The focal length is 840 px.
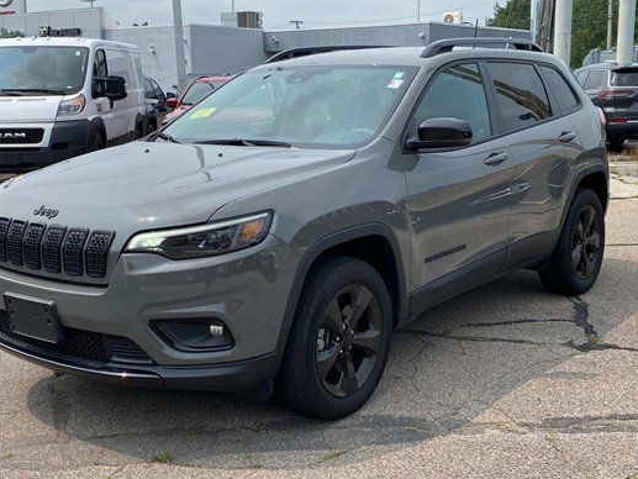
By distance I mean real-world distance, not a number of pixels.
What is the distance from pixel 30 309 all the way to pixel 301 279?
1.22 meters

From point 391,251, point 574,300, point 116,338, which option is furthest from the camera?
point 574,300

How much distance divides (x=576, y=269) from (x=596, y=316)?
1.88 ft

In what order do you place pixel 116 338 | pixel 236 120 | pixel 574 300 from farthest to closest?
pixel 574 300 → pixel 236 120 → pixel 116 338

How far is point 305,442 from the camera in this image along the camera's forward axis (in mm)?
3813

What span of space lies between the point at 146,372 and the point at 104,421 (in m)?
0.69

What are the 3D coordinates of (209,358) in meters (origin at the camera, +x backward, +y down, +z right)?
(-3.51, 0.50, -0.46)

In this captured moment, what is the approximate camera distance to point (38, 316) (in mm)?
3675

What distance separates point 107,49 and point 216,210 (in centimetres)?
1056

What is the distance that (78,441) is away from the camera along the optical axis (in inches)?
151

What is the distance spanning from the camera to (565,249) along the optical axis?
5991mm

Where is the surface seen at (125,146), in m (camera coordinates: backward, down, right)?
(-5.00, -0.56, -1.16)

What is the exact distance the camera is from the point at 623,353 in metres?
4.99

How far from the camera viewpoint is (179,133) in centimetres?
511

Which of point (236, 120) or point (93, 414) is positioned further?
point (236, 120)

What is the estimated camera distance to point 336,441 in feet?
12.5

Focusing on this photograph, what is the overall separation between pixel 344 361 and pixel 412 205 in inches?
35.3

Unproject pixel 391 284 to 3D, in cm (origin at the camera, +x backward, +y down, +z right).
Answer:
(-436, 23, 38)

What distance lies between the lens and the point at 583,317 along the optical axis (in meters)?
5.71

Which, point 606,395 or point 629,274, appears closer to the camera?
point 606,395

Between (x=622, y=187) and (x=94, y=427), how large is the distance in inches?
383

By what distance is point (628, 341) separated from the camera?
521 centimetres

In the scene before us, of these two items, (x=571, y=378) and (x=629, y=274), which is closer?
(x=571, y=378)
